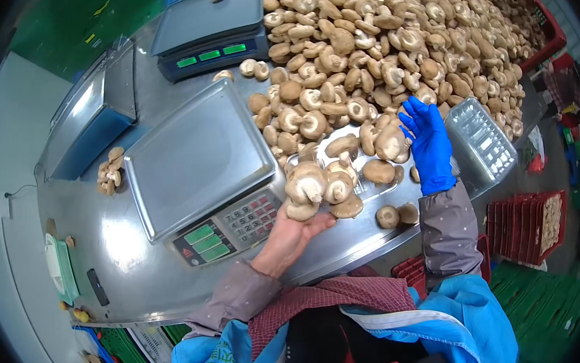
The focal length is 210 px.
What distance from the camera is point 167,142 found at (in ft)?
1.40

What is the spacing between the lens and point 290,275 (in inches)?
18.32

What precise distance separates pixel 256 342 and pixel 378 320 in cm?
15.7

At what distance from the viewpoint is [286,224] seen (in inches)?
12.31

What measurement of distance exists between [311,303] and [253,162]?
0.26m

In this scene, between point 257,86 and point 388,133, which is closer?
point 388,133

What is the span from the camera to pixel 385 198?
0.47 metres

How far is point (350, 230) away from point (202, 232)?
0.33m

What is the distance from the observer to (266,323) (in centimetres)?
24.7

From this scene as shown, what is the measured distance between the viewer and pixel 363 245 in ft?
1.52

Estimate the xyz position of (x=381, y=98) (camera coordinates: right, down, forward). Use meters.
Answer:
(0.210, -0.189, 0.429)

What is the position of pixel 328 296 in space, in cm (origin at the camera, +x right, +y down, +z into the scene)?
(5.3, 15.8, 26.0)

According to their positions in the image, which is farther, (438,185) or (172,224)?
(172,224)

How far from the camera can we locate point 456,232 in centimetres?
24.2

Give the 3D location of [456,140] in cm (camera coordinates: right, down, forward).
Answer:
(34.2, -8.1, 33.4)

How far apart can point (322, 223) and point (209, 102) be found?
1.107 ft

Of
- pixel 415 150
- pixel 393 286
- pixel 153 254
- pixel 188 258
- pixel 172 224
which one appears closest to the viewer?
pixel 393 286

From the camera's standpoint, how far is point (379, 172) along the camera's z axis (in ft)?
1.03

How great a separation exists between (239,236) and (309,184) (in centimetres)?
24.5

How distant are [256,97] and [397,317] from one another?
495 mm

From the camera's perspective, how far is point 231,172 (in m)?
0.40

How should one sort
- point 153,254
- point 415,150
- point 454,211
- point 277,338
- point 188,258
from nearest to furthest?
point 277,338
point 454,211
point 415,150
point 188,258
point 153,254

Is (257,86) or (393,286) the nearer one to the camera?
(393,286)
